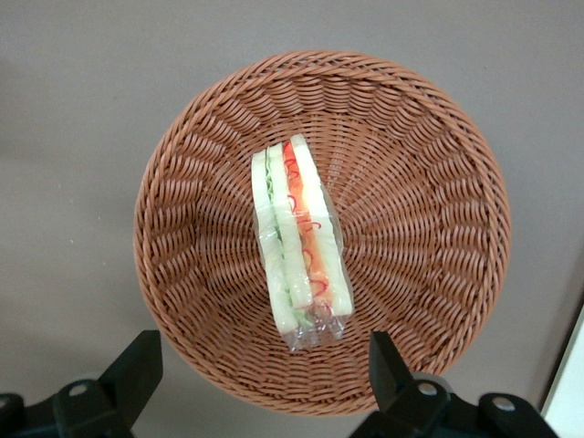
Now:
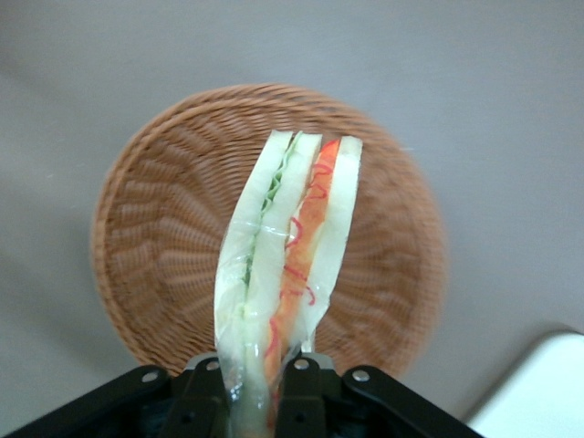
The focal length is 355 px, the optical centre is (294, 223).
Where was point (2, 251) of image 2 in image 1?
[48, 336]
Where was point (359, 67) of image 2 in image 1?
[337, 21]
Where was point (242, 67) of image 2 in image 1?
[225, 63]
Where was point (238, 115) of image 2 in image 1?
[243, 104]
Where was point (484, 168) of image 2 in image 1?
[493, 73]
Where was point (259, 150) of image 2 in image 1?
[271, 135]
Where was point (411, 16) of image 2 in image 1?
out of view
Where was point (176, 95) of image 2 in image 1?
[170, 114]
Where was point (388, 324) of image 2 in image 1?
[460, 257]
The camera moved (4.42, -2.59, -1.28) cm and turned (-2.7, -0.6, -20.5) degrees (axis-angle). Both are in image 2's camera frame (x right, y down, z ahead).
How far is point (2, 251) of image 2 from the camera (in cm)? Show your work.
Match in image 1: (48, 336)
Lens distortion: small
Without the rotation = (48, 336) rotated by (2.7, 0.6, 20.5) degrees = (35, 227)
Disparity in x = 35 - 2 = 33 px
Pixels from centre = 35 - 294 = -259 px
Depth = (focal length × move right - pixels from centre × move ahead) / disparity = (355 × 4.42 - (-259) × (-1.28)) / 33 = (1569.1 - 331.52) / 33 = 1237.58 / 33 = 37.5 cm
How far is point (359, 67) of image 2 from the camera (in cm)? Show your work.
Match in image 1: (337, 21)
Lens distortion: small
Without the rotation = (337, 21) rotated by (2.7, 0.6, 20.5) degrees = (415, 28)
Disparity in x = 415 - 359 = 56 px
Pixels from centre = 415 - 294 = 121 px
Depth = (focal length × move right - pixels from centre × move ahead) / disparity = (355 × 4.42 - 121 × (-1.28)) / 56 = (1569.1 - (-154.88)) / 56 = 1723.98 / 56 = 30.8 cm
